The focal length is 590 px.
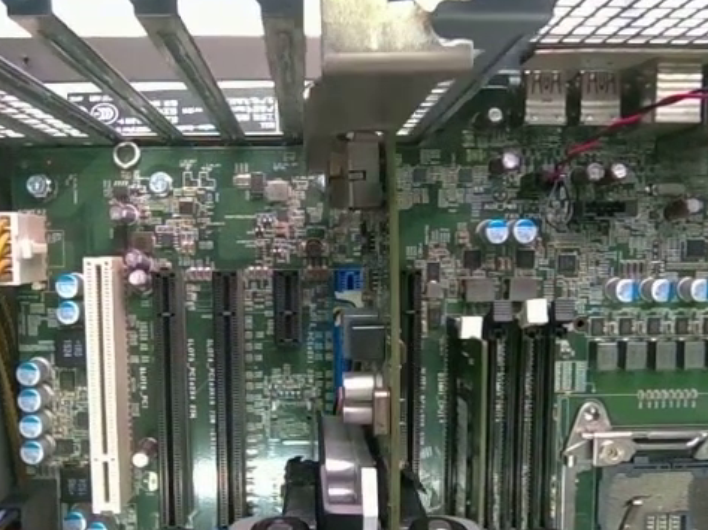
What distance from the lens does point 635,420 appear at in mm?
213

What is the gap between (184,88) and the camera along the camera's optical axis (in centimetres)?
14.1

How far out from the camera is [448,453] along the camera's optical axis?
20.6 cm

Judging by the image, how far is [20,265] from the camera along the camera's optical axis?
0.577 ft

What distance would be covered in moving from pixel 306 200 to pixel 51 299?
9.5cm

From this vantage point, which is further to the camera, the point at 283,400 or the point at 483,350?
the point at 283,400

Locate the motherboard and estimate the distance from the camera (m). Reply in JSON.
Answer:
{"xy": [212, 217], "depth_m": 0.201}

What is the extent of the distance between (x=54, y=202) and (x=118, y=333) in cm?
5.1

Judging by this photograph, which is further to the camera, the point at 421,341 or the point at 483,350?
the point at 421,341

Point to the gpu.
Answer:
(366, 379)

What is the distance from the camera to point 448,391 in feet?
0.677

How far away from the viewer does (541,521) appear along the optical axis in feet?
0.686

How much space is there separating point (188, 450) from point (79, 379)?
0.045 metres

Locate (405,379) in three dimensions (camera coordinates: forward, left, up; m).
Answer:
(0.204, -0.018, -0.040)

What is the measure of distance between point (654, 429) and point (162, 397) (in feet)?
0.574

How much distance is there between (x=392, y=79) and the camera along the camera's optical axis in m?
0.109

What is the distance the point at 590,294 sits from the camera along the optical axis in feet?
0.693

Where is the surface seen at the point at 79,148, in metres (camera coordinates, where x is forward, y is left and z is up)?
(0.198, 0.094, 0.040)

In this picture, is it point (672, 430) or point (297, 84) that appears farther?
point (672, 430)

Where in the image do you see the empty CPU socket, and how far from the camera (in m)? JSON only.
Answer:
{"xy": [662, 494], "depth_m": 0.212}
